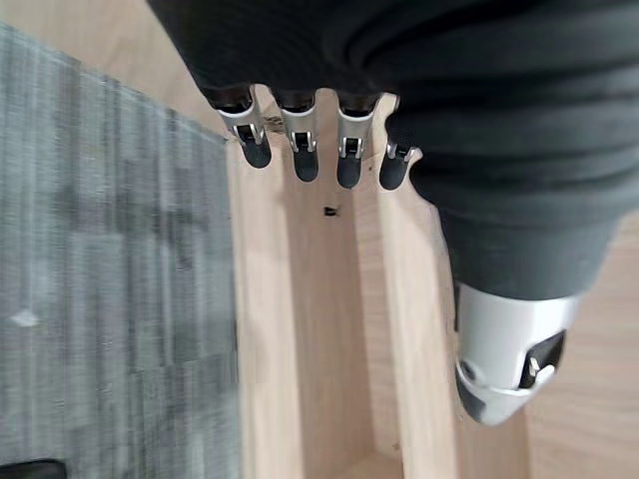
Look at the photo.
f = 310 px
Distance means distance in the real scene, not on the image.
Can you estimate how far pixel (x=580, y=455) is from pixel (x=193, y=338)?
72.0 centimeters.

Can you estimate how far pixel (x=536, y=454) is from pixel (x=570, y=372)?
16.8 centimeters.

Can you estimate how far pixel (x=9, y=136) is from pixel (x=128, y=200)?
18.1 centimeters.

Give the depth of pixel (x=580, y=455) relative to the camera.
51.7 centimeters.

Compare pixel (x=536, y=454) with pixel (x=9, y=136): which one is closer to the camera?
Pixel (x=9, y=136).

